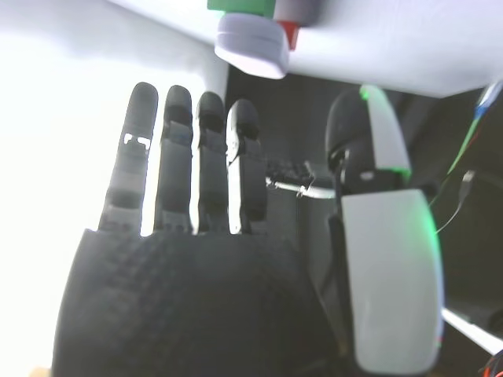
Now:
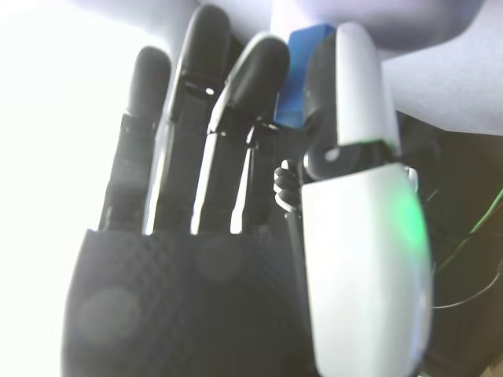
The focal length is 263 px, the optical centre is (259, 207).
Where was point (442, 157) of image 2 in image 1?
[444, 122]
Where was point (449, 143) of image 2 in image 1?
[448, 108]
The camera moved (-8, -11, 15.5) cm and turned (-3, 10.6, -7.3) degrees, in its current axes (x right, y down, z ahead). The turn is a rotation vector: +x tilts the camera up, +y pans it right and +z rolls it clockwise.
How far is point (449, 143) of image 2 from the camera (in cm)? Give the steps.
Match in image 1: (448, 108)
Lens distortion: small
With the camera's turn undone = (448, 108) rotated by (3, -10.6, 7.3) degrees = (395, 124)
Disparity in x = 395 - 449 = -54 px
Pixels from centre = 395 - 259 = 136 px
Depth = (focal length · move right - pixels from centre · move ahead) / disparity = (263 · (-8) - 136 · 15.5) / (-54) = (-2104 - 2108) / (-54) = -4212 / (-54) = 78.0 cm
